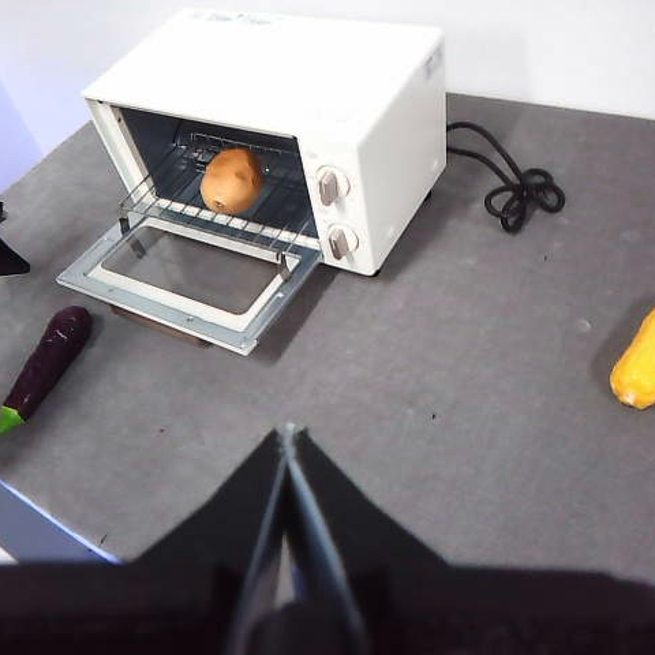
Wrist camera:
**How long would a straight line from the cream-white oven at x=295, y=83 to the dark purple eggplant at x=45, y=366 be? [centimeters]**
I'd say 40.8 cm.

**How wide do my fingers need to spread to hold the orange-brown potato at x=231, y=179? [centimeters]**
6.4 cm

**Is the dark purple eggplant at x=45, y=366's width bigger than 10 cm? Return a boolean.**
false

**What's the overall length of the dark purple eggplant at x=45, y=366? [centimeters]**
Roughly 16.0 cm at its longest.

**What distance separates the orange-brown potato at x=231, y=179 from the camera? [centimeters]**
It's about 66.7 cm away.

